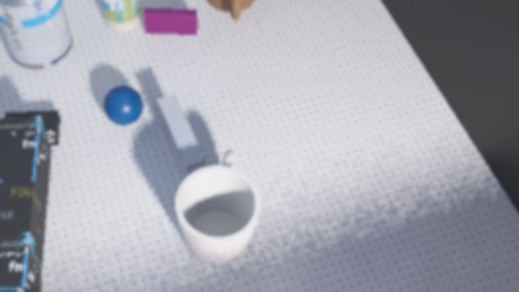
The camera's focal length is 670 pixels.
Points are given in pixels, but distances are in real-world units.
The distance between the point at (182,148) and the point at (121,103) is 9 centimetres.
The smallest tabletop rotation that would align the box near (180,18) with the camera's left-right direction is 0°.
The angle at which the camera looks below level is 58°.
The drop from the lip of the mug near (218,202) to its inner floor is 7 centimetres.
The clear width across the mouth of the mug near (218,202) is 7 centimetres.
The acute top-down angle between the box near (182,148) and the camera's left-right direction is 66°.
